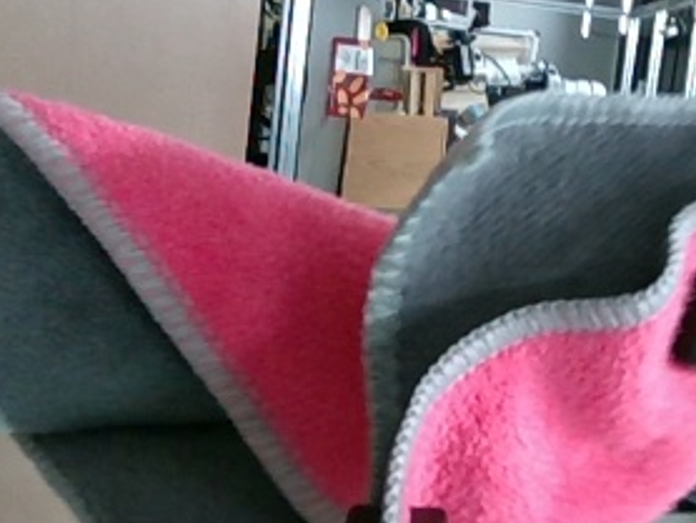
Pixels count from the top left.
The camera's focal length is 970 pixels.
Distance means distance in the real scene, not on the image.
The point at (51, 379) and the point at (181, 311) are 3.6 cm apart.
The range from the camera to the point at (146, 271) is 18.9 cm.
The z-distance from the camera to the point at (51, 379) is 20.6 cm.
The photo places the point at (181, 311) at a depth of 19.0 cm.
